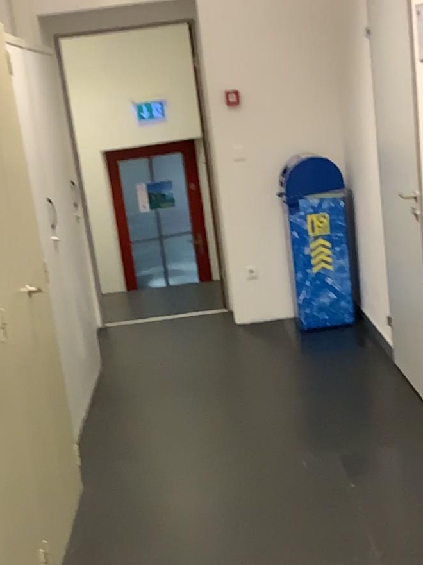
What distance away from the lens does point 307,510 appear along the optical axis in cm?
376

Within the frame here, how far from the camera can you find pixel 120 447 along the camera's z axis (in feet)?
15.3

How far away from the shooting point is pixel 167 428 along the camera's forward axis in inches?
191

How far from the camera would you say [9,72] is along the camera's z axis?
4.45 metres
